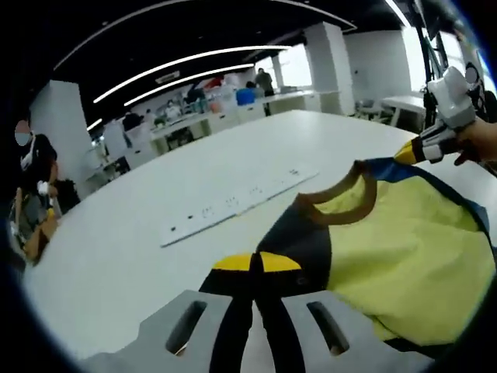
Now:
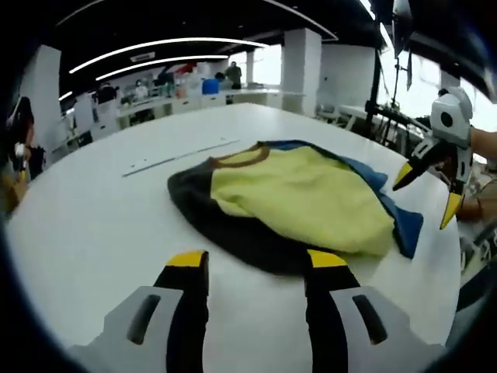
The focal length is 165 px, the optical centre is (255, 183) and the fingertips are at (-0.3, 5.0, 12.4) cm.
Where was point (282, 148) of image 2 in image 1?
[386, 179]
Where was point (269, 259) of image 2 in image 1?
out of view
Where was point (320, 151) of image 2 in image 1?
[437, 186]
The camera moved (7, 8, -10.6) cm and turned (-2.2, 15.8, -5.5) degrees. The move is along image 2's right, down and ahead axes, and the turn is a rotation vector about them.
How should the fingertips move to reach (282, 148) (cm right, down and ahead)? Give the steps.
Match in image 1: (386, 179)
Lens distortion: too large to triangulate
Estimated depth ≈ 33.4 cm
Right of the camera ≈ 5.5 cm
Down from the camera ≈ -7.3 cm
From the fingertips = (right, down, depth) - fingertips = (5.5, -7.3, 33.4) - (-0.3, 5.0, 12.4) = (5.8, -12.3, 21.0) cm
Between the fingers? no
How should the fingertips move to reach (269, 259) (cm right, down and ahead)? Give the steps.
Match in image 1: out of view, so can't triangulate
Estimated depth ≈ 14.3 cm
Right of the camera ≈ 1.3 cm
Down from the camera ≈ 7.0 cm
From the fingertips = (right, down, depth) - fingertips = (1.3, 7.0, 14.3) - (-0.3, 5.0, 12.4) = (1.6, 2.0, 1.9) cm
Between the fingers? no
